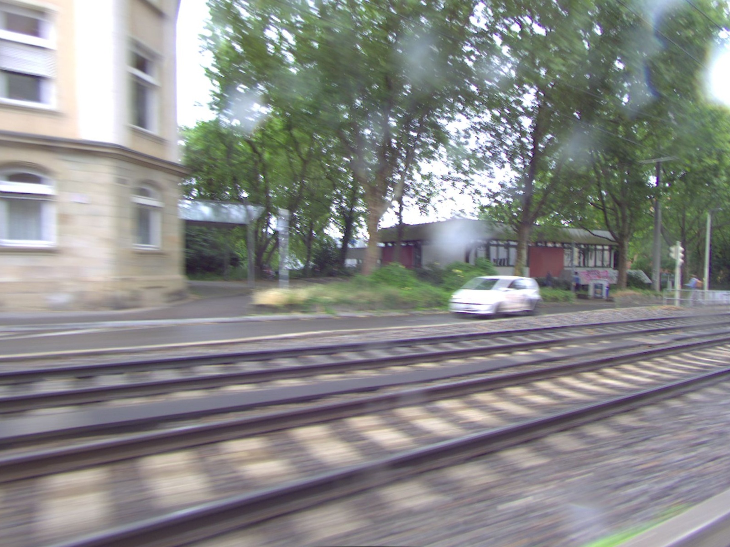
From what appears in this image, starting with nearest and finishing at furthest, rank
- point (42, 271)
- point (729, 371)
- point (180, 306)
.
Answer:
1. point (729, 371)
2. point (42, 271)
3. point (180, 306)

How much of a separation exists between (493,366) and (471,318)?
8261 mm

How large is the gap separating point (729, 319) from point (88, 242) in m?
22.1

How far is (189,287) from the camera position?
20.0 m

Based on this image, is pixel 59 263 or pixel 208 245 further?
pixel 208 245

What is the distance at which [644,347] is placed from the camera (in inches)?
395

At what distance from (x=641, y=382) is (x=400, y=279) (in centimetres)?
1316

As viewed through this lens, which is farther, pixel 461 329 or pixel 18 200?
pixel 18 200

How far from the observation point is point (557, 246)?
40111 millimetres

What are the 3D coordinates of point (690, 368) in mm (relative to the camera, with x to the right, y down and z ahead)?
(5981, 1685, 8173)

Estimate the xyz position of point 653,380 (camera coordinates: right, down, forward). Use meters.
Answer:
(4.65, 1.66, 7.18)

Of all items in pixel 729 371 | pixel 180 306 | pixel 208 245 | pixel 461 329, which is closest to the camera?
pixel 729 371

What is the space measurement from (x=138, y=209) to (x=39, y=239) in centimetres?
312

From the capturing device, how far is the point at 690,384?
6.71m

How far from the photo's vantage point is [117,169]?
13.9 meters

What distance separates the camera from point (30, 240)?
12.9 m

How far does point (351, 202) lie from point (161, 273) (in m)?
24.1

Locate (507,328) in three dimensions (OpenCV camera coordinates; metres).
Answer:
(3.69, 1.39, 11.59)

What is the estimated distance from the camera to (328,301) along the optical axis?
628 inches

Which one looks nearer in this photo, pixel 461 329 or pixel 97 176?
pixel 461 329

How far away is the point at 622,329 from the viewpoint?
39.2ft

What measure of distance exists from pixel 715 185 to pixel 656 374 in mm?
27924

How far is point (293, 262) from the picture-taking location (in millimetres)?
56797
